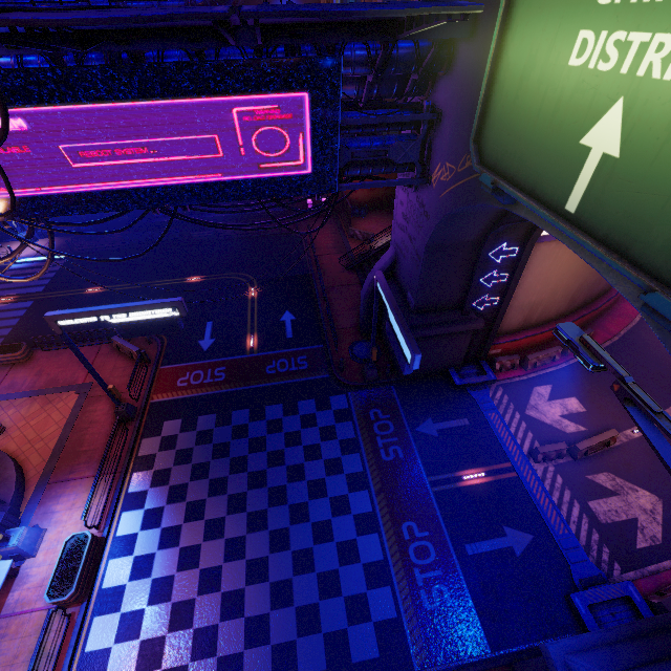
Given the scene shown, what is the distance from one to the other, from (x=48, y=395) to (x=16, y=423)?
1.91 metres

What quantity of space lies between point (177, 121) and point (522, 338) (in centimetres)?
2022

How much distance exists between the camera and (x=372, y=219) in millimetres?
35125

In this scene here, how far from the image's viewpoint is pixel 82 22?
4.97m

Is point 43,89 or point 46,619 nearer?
point 43,89

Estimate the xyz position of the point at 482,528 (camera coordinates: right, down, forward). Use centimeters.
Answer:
(623, 818, 1418)

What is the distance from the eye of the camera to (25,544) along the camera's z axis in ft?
43.9

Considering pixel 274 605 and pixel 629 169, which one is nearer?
pixel 629 169

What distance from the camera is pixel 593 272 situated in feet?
64.2

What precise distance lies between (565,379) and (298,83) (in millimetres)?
20375

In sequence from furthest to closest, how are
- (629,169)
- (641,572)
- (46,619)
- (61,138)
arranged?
(641,572), (46,619), (61,138), (629,169)

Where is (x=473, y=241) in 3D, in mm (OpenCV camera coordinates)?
(6068, -4130, 14766)

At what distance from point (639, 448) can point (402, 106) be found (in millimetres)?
19272

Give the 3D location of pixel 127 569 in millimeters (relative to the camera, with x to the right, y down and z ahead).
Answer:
(-8311, 9358, 13398)

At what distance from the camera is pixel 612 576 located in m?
12.9

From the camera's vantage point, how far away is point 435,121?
1186 centimetres

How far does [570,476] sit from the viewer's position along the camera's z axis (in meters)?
15.7

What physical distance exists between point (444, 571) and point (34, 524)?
17.4 meters

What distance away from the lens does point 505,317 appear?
1947 cm

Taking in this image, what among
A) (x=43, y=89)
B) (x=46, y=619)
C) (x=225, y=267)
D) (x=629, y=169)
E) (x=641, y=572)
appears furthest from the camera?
(x=225, y=267)

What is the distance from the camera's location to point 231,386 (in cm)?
1994

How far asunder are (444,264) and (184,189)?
11.0 m

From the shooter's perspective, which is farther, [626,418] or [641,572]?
[626,418]
